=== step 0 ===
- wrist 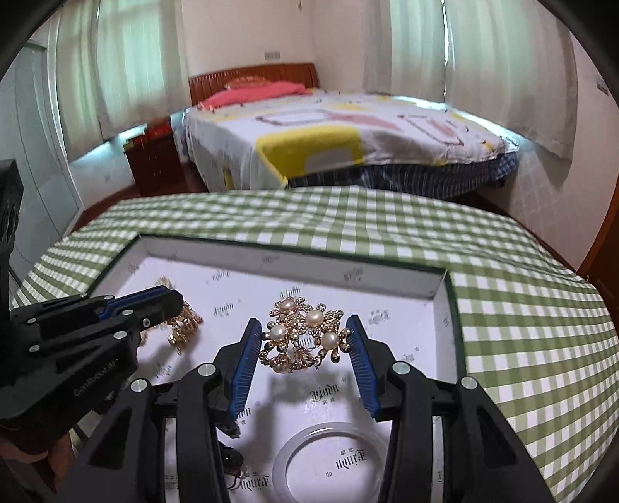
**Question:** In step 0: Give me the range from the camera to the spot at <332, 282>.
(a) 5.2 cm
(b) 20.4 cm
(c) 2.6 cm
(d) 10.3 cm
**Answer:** b

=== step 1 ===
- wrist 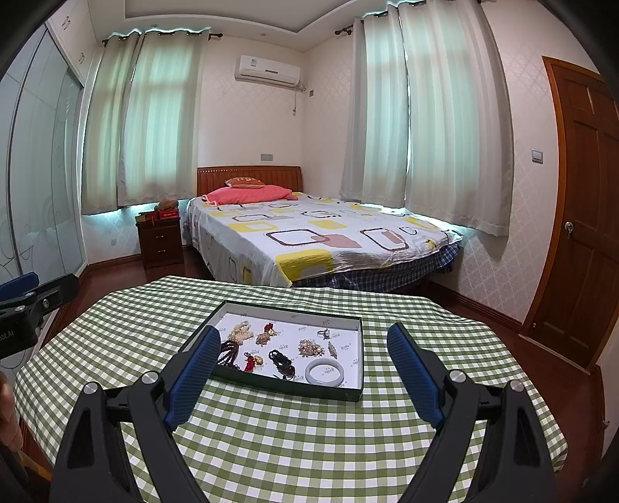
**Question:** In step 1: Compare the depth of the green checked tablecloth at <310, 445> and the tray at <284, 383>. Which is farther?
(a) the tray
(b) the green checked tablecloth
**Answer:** a

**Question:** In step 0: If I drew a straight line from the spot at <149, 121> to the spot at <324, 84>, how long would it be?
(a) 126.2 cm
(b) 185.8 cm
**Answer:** b

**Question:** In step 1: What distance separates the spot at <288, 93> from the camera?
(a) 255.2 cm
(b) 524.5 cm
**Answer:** a

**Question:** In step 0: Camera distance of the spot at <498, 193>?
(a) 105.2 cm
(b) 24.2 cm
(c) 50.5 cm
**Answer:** a

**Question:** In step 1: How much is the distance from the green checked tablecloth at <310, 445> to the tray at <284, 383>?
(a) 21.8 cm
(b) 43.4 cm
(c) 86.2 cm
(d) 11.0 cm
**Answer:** d

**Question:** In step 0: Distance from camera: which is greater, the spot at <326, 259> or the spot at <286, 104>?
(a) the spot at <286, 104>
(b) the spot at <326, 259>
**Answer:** a

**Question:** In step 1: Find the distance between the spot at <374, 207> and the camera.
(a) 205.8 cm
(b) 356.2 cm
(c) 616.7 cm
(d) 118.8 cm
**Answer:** a

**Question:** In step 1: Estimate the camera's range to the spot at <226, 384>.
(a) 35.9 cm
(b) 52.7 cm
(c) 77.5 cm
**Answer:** a

